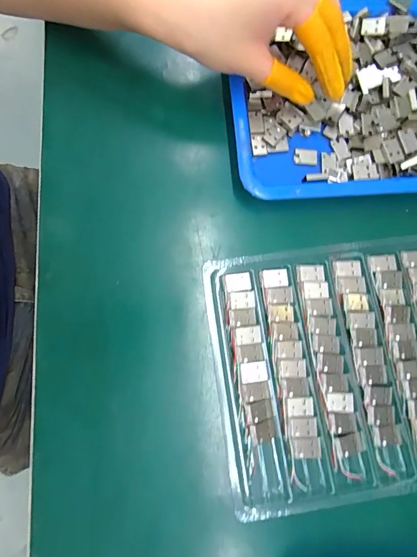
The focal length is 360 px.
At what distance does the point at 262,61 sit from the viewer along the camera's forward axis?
22.2 centimetres

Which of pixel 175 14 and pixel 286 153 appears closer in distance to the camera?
pixel 175 14

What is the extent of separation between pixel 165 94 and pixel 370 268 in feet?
0.738

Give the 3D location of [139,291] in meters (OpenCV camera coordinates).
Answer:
(-0.052, 0.007, 0.268)

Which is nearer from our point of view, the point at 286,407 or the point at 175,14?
the point at 175,14

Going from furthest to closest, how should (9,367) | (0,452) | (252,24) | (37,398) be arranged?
(0,452) → (9,367) → (37,398) → (252,24)

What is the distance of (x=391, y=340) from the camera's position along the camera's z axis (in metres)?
0.274

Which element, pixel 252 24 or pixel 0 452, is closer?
pixel 252 24

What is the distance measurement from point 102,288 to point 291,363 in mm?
144

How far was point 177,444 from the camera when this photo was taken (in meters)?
0.265

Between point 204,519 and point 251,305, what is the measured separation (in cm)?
14.0

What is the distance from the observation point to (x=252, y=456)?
261 millimetres

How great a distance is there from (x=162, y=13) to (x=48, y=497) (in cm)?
32.0

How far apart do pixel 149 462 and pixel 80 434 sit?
1.96 inches

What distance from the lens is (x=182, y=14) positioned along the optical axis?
20.3 cm

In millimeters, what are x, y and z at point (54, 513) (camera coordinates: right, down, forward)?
(-99, 145, 254)

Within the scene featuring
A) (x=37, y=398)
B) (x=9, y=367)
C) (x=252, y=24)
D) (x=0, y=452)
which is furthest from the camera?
(x=0, y=452)

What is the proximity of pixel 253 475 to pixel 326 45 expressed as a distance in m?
0.285

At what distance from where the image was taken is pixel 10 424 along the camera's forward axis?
405 mm

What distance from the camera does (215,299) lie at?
0.267 m

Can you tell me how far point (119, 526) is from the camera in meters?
0.259

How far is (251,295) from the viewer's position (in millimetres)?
266

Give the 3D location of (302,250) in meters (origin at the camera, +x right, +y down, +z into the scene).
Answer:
(0.072, -0.025, 0.280)
